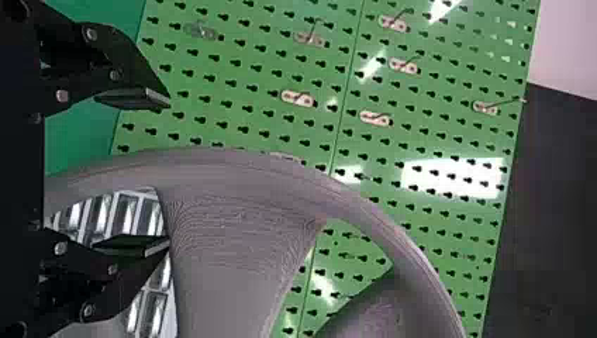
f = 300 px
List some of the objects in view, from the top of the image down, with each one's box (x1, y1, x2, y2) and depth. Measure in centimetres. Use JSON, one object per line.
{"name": "green pegboard", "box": [114, 0, 538, 337], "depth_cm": 74.9}
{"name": "metal pegboard hook", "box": [294, 18, 325, 48], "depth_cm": 71.8}
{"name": "metal pegboard hook", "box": [183, 20, 218, 41], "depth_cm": 67.9}
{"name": "metal pegboard hook", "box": [389, 54, 422, 75], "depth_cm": 76.0}
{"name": "metal pegboard hook", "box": [282, 90, 315, 107], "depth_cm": 71.7}
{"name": "metal pegboard hook", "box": [472, 96, 527, 115], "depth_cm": 78.8}
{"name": "metal pegboard hook", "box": [359, 110, 393, 127], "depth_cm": 74.5}

